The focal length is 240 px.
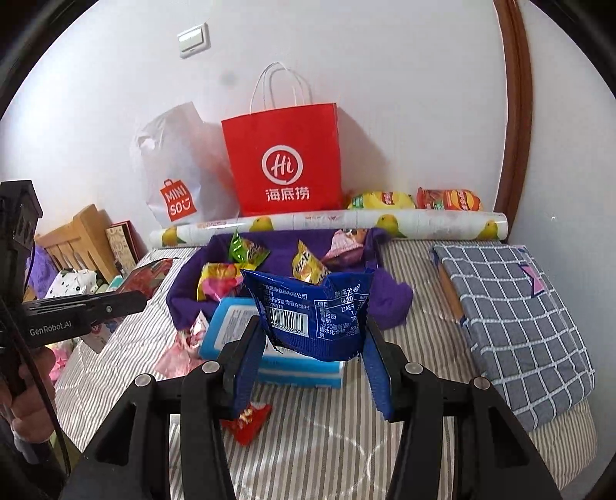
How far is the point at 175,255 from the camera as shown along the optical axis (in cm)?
50.6

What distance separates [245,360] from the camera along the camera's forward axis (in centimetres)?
8.4

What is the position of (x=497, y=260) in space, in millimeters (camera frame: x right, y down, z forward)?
(328, -2, 331)

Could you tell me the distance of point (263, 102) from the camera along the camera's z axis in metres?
0.451

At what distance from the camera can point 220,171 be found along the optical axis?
493 mm

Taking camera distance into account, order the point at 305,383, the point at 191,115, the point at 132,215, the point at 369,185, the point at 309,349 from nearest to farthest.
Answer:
the point at 309,349 → the point at 305,383 → the point at 191,115 → the point at 369,185 → the point at 132,215

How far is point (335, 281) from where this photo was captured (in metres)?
0.098

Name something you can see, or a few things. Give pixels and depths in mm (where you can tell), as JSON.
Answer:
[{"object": "blue snack packet", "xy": [308, 312], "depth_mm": 100}, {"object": "folded checked cloth", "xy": [516, 308]}, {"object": "purple cloth", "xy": [277, 258], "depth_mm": 444}, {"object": "small red packet", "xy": [246, 421], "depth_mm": 196}, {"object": "red paper bag", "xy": [287, 158], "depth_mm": 431}]

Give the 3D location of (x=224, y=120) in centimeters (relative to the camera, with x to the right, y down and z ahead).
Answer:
(-17.8, -28.2, 38.9)

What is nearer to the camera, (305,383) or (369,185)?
(305,383)

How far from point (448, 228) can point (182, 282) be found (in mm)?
508

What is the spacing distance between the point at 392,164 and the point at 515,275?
1.239 ft

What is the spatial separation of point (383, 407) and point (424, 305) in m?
0.288

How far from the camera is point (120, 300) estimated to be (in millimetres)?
135

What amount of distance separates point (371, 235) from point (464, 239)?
0.215 m

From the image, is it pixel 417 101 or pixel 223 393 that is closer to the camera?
pixel 223 393

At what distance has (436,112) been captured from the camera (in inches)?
16.51

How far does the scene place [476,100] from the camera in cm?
37.0
